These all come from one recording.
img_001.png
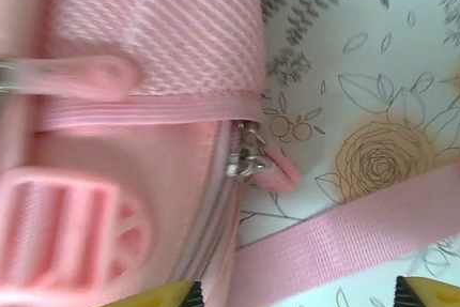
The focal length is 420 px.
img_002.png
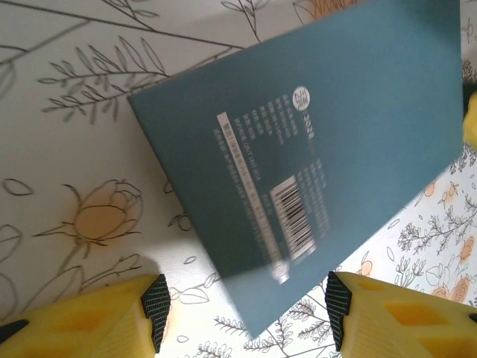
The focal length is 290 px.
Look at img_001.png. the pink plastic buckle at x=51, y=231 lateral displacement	Left 62mm
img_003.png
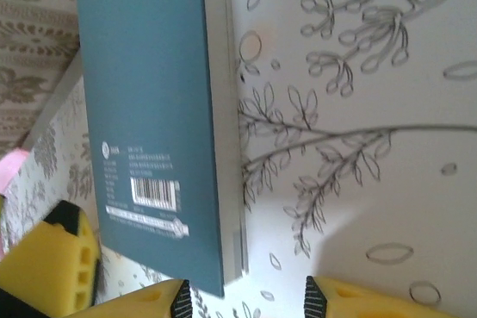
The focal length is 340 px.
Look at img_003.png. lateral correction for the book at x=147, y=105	Left 36mm
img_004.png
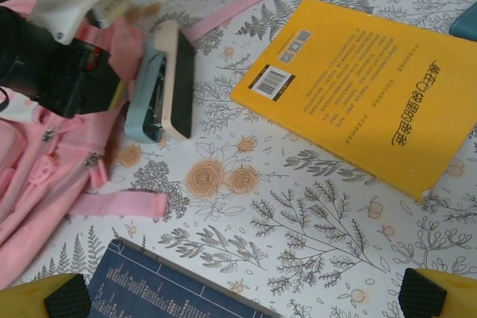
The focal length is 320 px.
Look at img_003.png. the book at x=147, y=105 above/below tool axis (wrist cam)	Up 40mm
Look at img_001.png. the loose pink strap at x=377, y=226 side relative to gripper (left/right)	Right
